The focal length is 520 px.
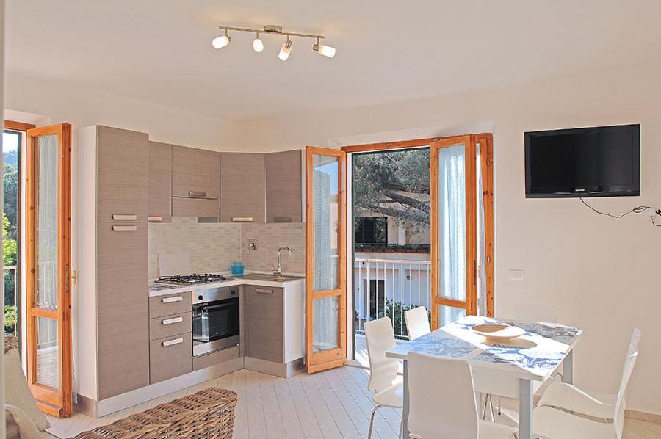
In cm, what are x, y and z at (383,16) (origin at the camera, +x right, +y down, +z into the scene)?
(30, -116, 296)

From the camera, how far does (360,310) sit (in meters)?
7.10

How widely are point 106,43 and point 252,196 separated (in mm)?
2427

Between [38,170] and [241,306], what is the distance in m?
2.26

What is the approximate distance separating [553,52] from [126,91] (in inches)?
139

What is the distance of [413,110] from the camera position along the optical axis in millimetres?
4977

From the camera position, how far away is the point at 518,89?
4426mm

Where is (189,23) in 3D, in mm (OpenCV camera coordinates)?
(-839, -1166, 3076)

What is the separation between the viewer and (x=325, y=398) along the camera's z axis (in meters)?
4.50

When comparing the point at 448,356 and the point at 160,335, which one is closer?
the point at 448,356

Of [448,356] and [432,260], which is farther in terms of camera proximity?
[432,260]

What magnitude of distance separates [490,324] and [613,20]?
2.02 meters

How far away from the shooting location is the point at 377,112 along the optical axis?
17.1ft

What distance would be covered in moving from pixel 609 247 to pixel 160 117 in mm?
4250

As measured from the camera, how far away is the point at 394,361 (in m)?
3.47

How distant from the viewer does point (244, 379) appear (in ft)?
16.6

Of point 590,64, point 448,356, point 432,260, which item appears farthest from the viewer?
point 432,260

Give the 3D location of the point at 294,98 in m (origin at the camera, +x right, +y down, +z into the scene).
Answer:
(-0.35, -1.16, 4.99)

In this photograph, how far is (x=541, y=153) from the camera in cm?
429

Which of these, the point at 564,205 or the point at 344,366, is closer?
the point at 564,205

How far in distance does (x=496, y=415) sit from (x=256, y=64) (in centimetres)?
326

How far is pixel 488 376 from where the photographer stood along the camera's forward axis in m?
2.83

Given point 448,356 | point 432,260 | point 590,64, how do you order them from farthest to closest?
point 432,260
point 590,64
point 448,356
